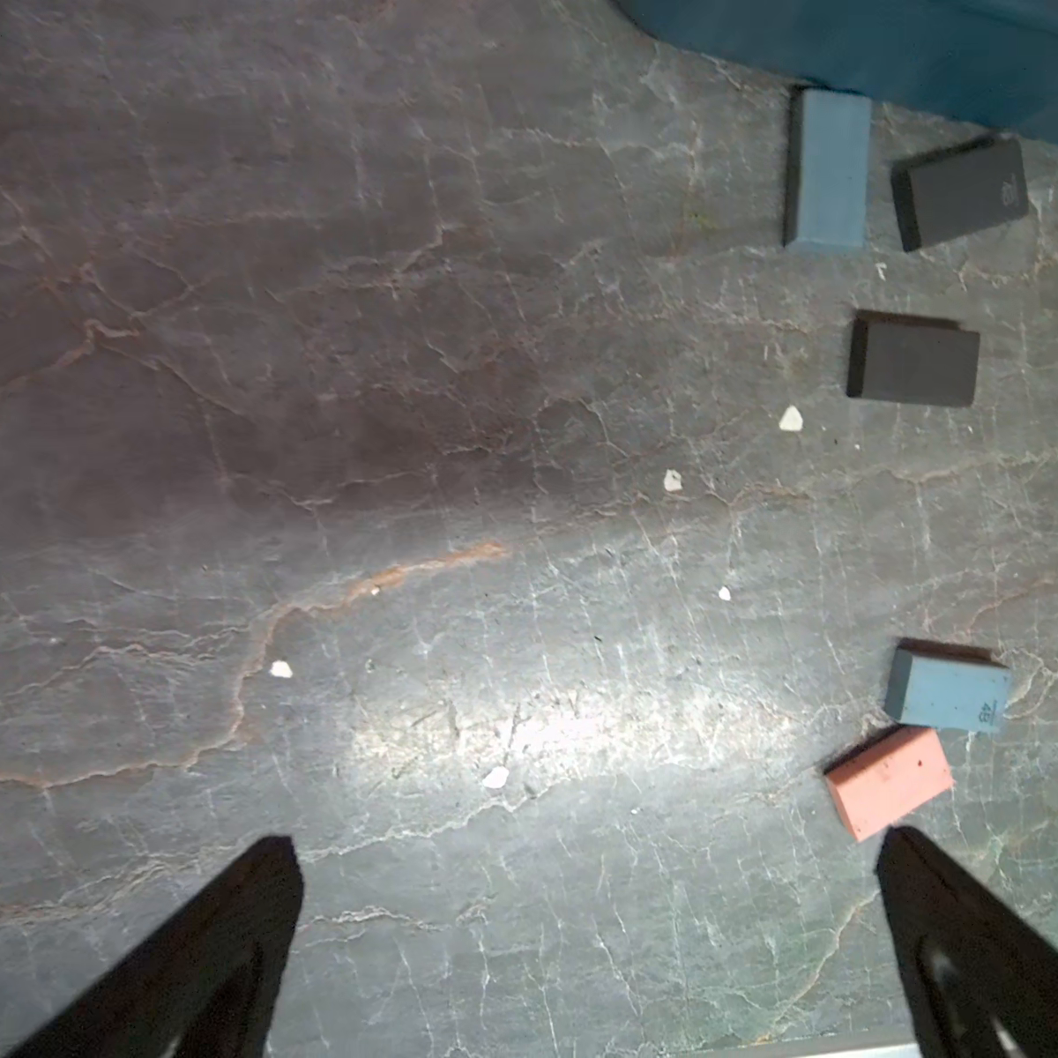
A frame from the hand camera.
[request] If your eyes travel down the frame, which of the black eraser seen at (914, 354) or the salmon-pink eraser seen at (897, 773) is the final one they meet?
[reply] the salmon-pink eraser
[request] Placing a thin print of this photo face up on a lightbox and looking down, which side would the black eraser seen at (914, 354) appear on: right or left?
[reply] right
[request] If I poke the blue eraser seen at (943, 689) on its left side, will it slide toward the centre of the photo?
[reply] no
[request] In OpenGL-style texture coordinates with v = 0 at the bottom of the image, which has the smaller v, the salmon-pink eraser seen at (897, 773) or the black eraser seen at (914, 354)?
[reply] the salmon-pink eraser
